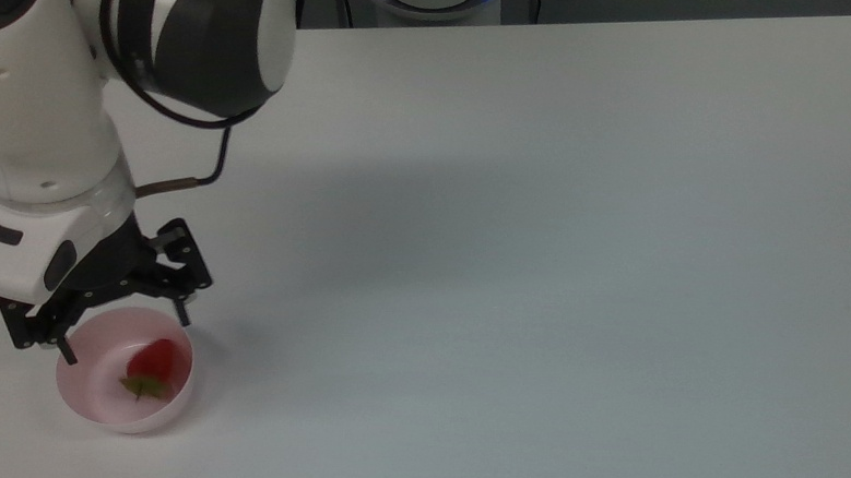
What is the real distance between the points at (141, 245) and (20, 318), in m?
0.10
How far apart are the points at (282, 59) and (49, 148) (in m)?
0.14
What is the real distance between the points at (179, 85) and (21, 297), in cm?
15.9
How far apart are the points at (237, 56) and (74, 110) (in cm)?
9.5
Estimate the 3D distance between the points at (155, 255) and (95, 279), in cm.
6.2
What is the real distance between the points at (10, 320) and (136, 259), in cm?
10.4
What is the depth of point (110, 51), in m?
0.57
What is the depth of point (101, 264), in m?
0.66
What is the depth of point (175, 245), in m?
0.73
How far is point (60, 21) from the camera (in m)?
0.51
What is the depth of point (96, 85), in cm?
55.4
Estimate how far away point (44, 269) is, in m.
0.59
